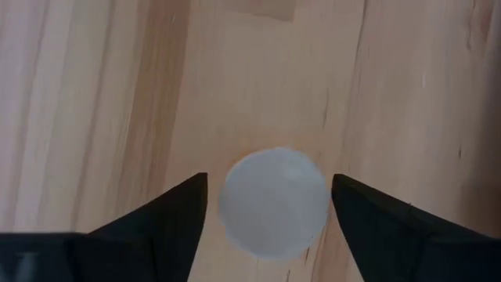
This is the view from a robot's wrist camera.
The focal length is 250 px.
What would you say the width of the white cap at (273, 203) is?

About 4.4 centimeters

